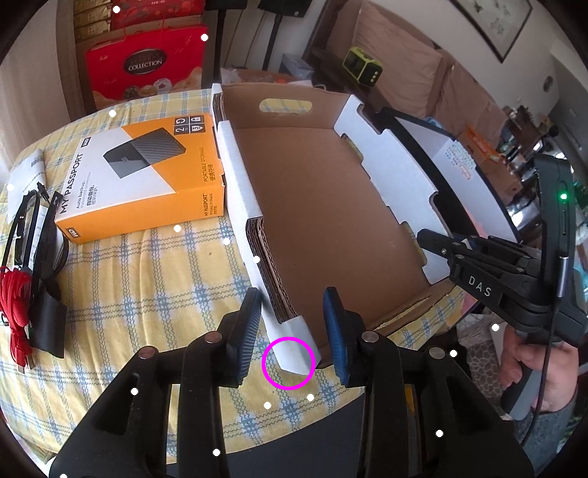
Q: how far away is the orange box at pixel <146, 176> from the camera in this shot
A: 13.6 cm.
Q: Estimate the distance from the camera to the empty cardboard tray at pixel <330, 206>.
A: 21.9 cm.
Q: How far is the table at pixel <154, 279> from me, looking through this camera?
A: 14.2 cm.
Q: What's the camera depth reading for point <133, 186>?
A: 12.9 cm.
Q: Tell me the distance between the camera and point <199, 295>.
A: 14.8 cm.
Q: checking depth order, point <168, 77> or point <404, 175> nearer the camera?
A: Point <404, 175>.
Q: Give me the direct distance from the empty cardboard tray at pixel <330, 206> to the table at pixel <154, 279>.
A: 16.9 cm.
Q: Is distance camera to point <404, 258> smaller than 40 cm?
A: Yes.
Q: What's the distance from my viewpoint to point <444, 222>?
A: 18.6 cm.
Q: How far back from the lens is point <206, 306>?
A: 14.5 cm.
